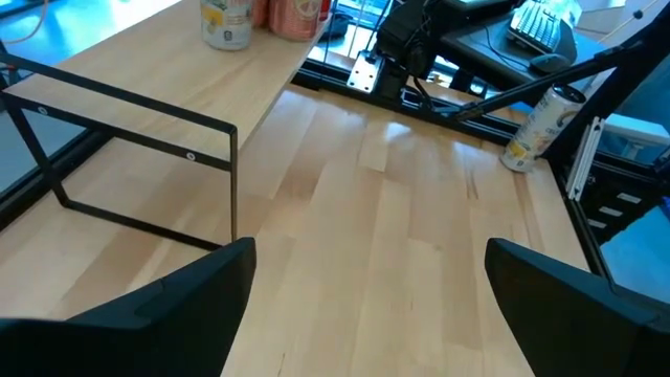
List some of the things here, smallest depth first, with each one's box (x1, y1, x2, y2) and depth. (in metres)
- white beverage can: [201, 0, 252, 50], 0.374 m
- white beverage can: [500, 84, 586, 172], 0.521 m
- black computer mouse: [530, 53, 572, 74], 0.805 m
- black keyboard: [509, 1, 561, 53], 0.974 m

